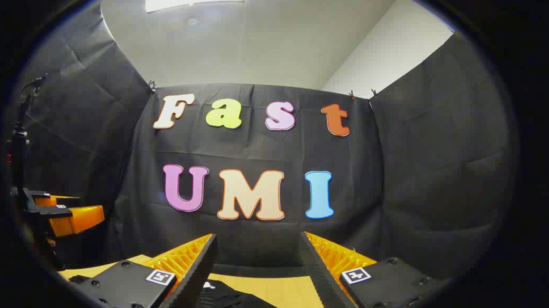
The camera sees the table located at (285,291) at a depth of 48 cm.
In this photo, of point (226,169) and point (258,39), the more distant one is point (258,39).
The estimated depth of point (147,195) from the camera is 81 cm.
From the viewpoint of this photo, point (113,141) is 73 cm away.
The camera is separated from point (198,60) by 203 cm.
